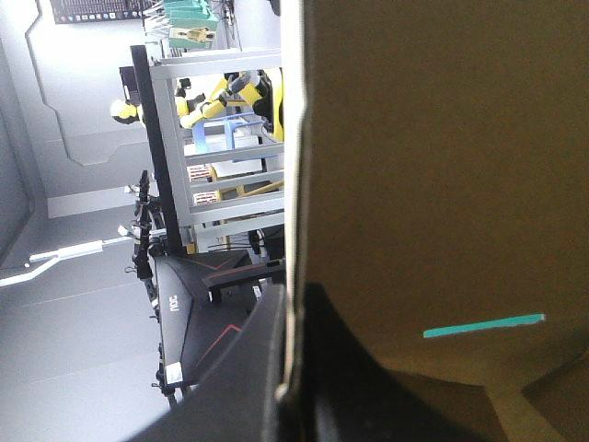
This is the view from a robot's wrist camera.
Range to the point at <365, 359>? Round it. Approximately 8 cm.
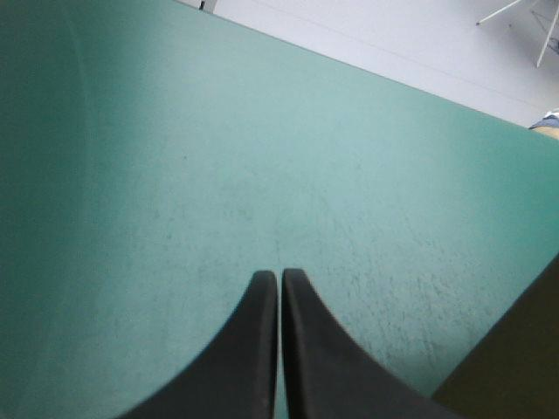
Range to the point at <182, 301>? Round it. Approximately 31 cm.
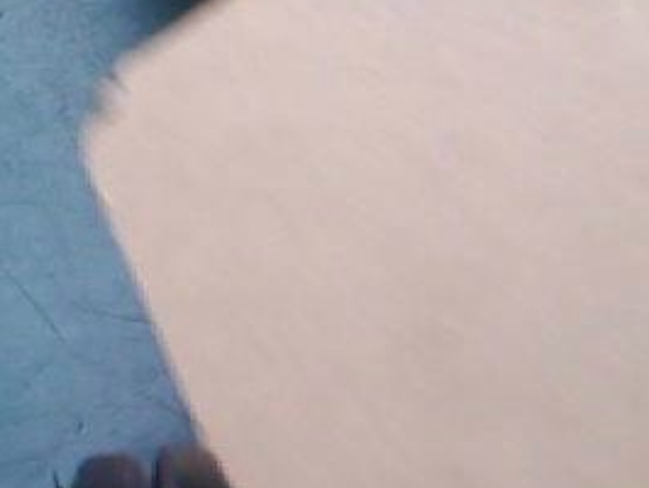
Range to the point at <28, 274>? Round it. Approximately 29 cm.
